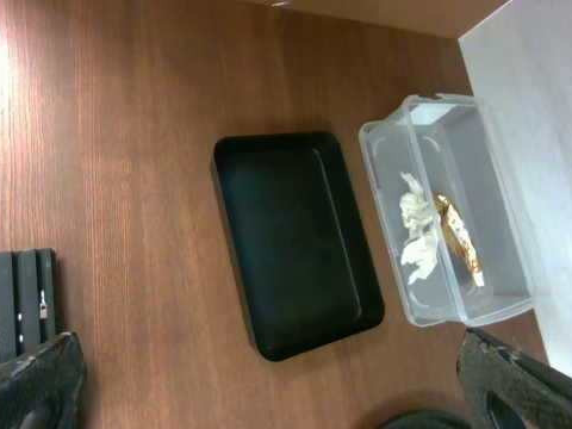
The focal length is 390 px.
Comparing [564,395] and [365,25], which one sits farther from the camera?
[365,25]

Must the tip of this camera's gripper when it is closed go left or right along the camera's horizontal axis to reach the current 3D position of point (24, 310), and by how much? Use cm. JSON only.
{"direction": "left", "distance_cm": 24.3}

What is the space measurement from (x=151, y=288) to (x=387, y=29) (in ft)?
1.992

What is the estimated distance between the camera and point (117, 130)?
450mm

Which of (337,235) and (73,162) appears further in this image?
(337,235)

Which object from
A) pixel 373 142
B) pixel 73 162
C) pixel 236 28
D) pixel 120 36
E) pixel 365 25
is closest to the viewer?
pixel 73 162

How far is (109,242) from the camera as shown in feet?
1.367

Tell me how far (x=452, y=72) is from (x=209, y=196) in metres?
0.566

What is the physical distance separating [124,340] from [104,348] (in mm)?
21

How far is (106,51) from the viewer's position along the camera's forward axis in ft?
1.535

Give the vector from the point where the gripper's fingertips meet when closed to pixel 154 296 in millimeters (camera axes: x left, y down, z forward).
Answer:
(142, 56, 328)

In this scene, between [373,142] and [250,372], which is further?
[373,142]

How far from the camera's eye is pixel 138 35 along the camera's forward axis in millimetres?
492

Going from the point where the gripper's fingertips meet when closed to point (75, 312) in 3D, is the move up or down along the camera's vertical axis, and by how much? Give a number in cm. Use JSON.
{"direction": "down", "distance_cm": 6.7}

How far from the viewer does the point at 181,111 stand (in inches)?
19.35

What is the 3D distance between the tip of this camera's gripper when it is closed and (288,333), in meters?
0.402

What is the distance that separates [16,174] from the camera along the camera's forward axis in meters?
0.394

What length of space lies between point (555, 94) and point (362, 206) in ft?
1.259

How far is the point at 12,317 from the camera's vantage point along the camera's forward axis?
0.349 m

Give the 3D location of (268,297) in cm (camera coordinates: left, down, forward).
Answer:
(2.2, 10.3, 48.0)

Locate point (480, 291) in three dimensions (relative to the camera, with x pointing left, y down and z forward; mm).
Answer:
(-309, 122, 619)

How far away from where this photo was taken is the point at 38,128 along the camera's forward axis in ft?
1.357

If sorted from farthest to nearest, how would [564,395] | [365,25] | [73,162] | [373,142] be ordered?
[365,25] > [373,142] > [73,162] > [564,395]

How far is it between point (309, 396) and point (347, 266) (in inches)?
6.89

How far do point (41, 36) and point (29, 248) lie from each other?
0.250 metres

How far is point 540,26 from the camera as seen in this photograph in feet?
2.153

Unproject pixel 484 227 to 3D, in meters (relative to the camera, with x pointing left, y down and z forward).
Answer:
(-0.328, 0.021, 0.645)
